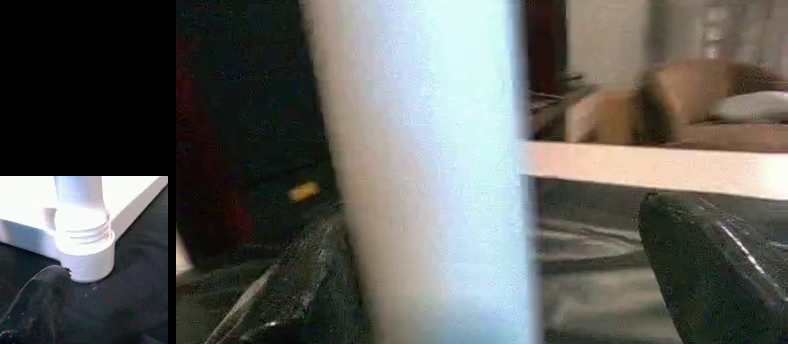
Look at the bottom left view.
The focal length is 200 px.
the rounded white corner socket @ 85,253 distance to camera (centimetres) = 17.3
nearer the camera, the point at 42,324 or the point at 147,322 = point at 42,324
the point at 74,267 z distance from camera (centimetres) = 18.4
